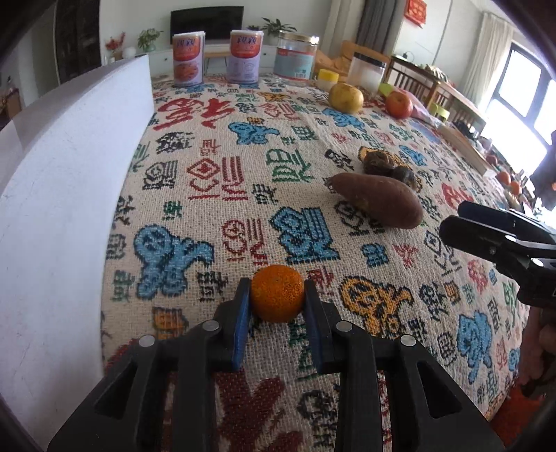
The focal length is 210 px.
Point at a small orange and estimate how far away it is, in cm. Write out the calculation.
Position in the image: (277, 286)
Opposite edges: (277, 264), (277, 322)
Span in the image = 322 - 264 = 58 px
Actual span ≈ 3.1 cm
Depth = focal length × actual span / span in the image = 210 × 3.1 / 58 = 11.2 cm
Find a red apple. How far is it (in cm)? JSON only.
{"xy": [398, 104], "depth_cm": 35.6}
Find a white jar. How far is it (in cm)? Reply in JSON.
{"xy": [365, 72], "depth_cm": 37.1}
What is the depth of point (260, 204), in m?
0.169
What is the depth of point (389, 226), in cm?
17.0
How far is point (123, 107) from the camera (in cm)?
15.3
